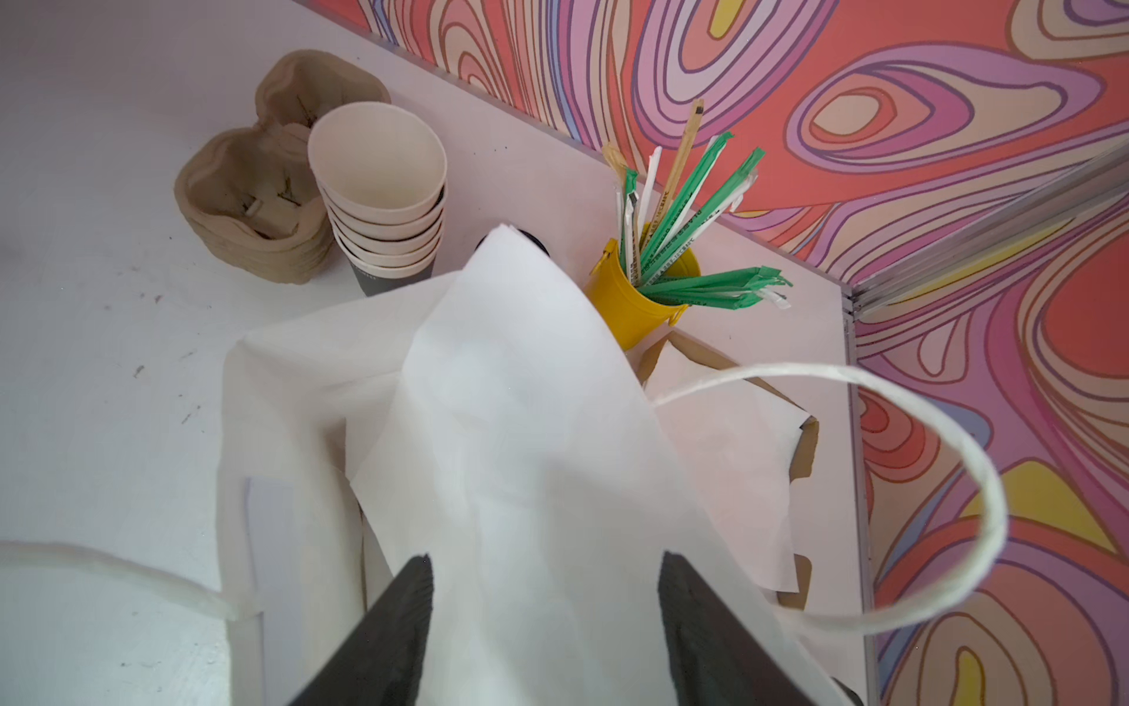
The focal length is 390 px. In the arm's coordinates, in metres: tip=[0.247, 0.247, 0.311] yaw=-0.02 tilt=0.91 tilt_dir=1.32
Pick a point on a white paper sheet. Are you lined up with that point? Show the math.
White paper sheet: pixel (731, 430)
Where the gripper would land if it went straight down: (454, 548)
Error right in the picture ≈ 0.292 m
Error up in the picture ≈ 0.113 m
Picture right, in the arm's axes = (cos(yaw), sin(yaw)) = (cos(-0.02), sin(-0.02)) = (1.000, -0.020)
Picture up, in the arm's axes = (-sin(yaw), cos(yaw)) = (0.020, 1.000)
Move = error right × picture right + error up × picture up = 0.292 × (1.000, -0.020) + 0.113 × (0.020, 1.000) = (0.294, 0.107) m
Goal = tip + move = (0.247, 0.247) + (0.294, 0.107) = (0.541, 0.354) m
Distance to move = √(0.294² + 0.107²) = 0.313 m
Lined up (within 0.02 m)? 0.313 ≥ 0.02, so no
